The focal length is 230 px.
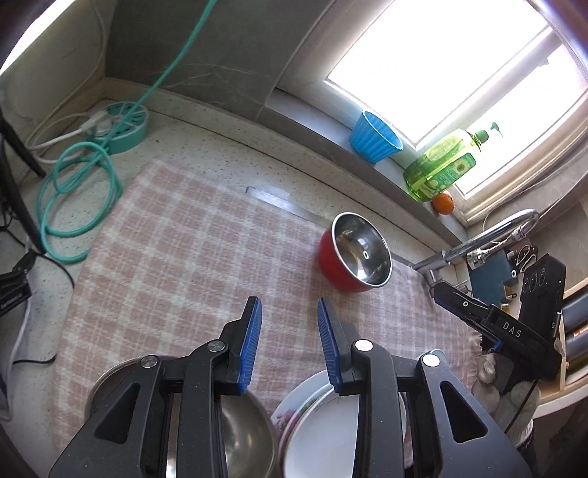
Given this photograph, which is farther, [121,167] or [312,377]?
[121,167]

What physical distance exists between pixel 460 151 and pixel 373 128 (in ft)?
0.682

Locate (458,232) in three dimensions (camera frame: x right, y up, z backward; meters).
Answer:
(0.550, 0.040, -0.587)

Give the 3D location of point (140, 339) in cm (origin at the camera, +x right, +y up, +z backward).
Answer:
(-14.2, -9.0, -16.6)

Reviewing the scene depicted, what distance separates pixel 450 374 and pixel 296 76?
50.1cm

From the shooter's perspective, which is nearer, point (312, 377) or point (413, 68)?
point (312, 377)

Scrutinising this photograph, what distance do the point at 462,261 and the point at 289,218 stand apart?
69.3 centimetres

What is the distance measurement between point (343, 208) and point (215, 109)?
0.311 metres

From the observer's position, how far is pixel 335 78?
388 millimetres

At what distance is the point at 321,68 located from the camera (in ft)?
1.155

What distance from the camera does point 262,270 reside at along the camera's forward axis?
0.864 ft

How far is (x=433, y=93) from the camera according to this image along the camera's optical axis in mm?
359

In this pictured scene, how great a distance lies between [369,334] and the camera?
29.6 centimetres

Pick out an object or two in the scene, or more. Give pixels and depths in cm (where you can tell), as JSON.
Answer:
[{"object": "large steel bowl", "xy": [243, 430]}, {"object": "checked cloth", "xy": [176, 257], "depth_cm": 21.8}]

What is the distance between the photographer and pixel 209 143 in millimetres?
350

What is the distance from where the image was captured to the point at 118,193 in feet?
0.758

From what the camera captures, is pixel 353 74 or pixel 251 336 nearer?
pixel 251 336

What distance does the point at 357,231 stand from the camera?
32.5 centimetres
